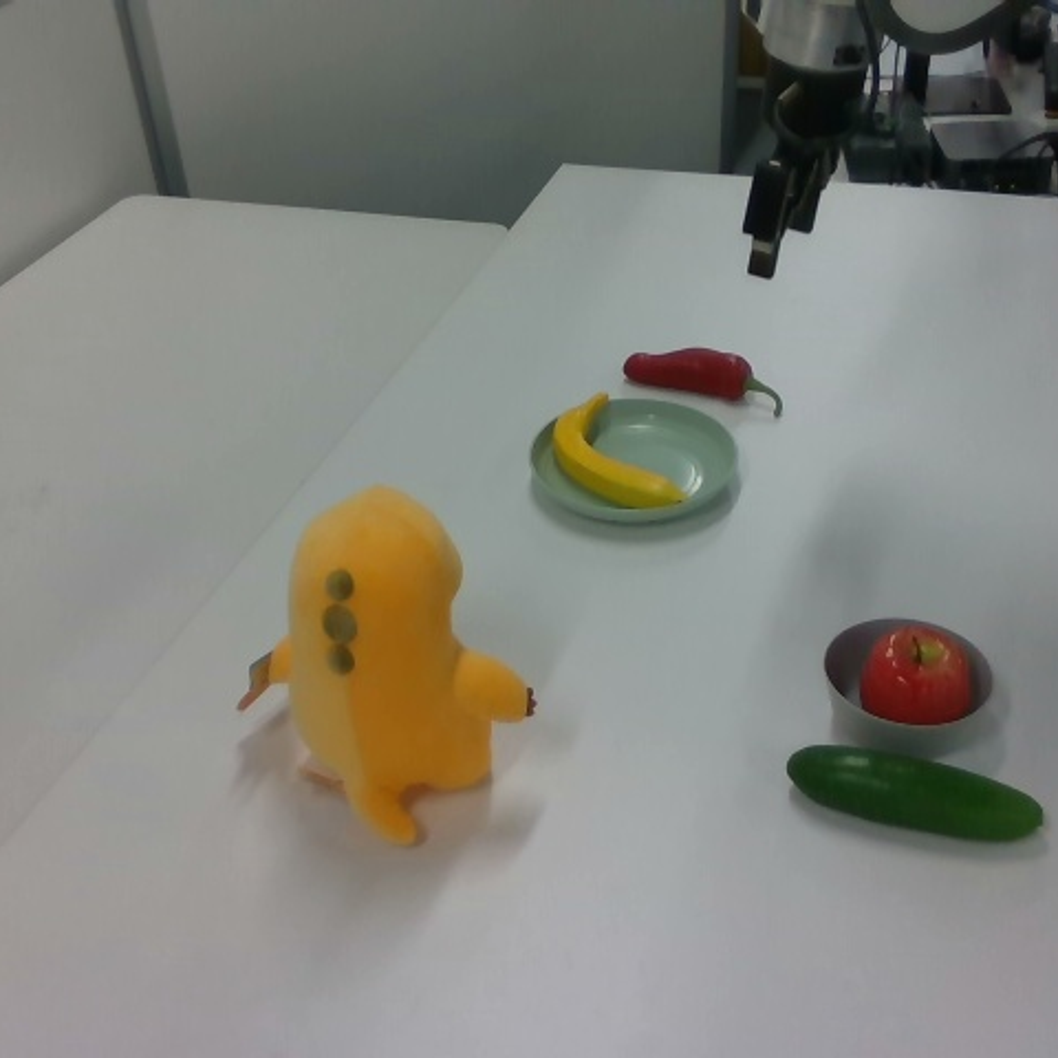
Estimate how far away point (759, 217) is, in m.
1.07
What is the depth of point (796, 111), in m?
1.02
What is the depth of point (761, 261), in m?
1.09
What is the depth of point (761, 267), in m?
1.09
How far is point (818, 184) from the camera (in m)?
1.13
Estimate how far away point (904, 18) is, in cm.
86.5
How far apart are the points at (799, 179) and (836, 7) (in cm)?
13.9
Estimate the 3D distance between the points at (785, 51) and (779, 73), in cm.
2.6
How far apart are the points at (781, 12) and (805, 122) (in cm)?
8.4
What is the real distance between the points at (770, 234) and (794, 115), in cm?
9.0
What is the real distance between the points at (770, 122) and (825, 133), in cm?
4.3
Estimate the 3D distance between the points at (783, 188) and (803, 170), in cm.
4.8
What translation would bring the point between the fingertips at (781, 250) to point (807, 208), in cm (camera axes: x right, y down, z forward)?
2.6, -3.9, 1.3
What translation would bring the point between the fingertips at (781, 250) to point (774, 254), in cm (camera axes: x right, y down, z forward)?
-1.6, 1.4, -5.1
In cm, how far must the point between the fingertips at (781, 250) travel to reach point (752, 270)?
5.6
